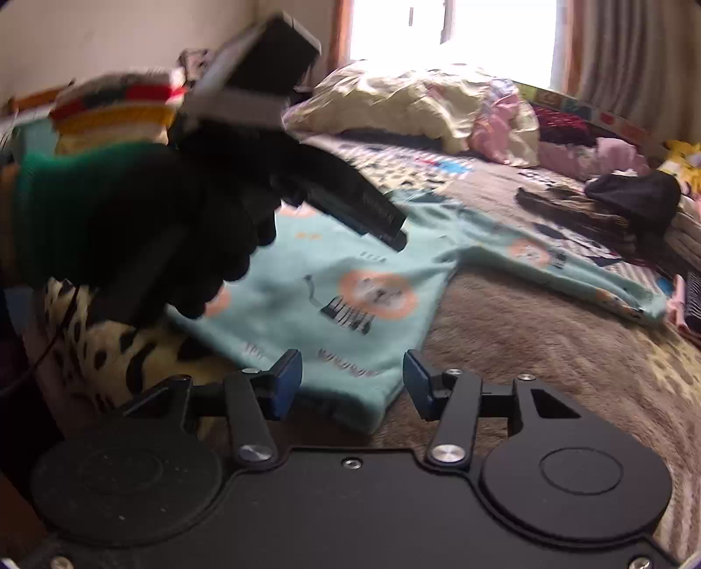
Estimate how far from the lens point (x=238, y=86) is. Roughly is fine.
About 0.12 m from the camera.
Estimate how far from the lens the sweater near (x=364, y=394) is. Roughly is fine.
About 0.16 m from the camera.
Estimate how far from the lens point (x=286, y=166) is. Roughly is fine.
About 0.16 m from the camera.
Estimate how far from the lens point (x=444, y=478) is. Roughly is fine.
About 0.05 m from the camera.
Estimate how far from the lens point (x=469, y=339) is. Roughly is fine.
About 0.22 m from the camera.
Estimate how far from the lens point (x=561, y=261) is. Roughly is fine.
About 0.33 m from the camera.
